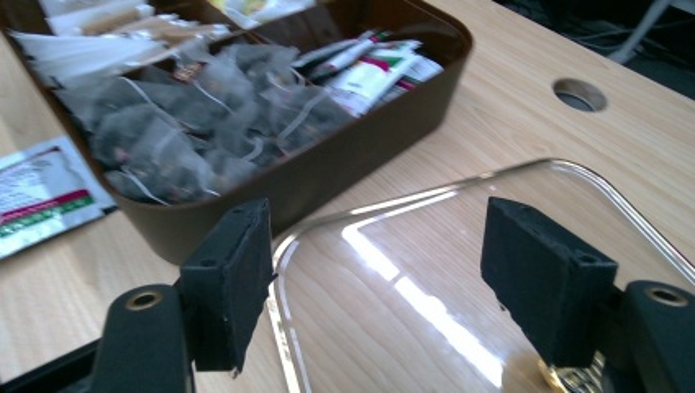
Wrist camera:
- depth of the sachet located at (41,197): 8.3 in.
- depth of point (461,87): 12.6 in.
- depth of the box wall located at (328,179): 8.3 in.
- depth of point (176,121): 7.6 in.
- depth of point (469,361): 7.2 in.
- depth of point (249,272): 3.2 in.
